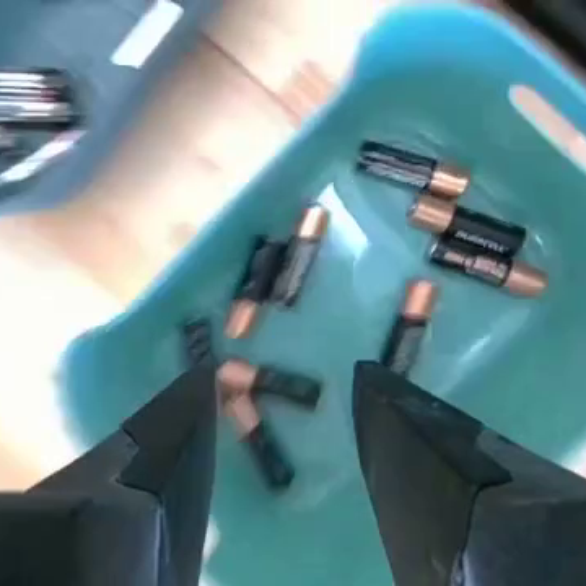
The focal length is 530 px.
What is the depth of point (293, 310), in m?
0.245
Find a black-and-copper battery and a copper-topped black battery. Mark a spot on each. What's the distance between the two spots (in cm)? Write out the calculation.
Black-and-copper battery: pixel (397, 165), depth ≈ 22.5 cm
Copper-topped black battery: pixel (264, 262), depth ≈ 23.8 cm
Offset in the image plane ≈ 6.9 cm
Depth offset = 23.8 - 22.5 = 1.3 cm
Distance = √(offset in the image plane² + depth offset²) = √(6.9² + 1.3²) = 7.0 cm
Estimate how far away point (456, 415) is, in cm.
8.0
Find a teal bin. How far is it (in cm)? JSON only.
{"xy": [551, 363], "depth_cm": 20.5}
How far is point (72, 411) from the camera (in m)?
0.191
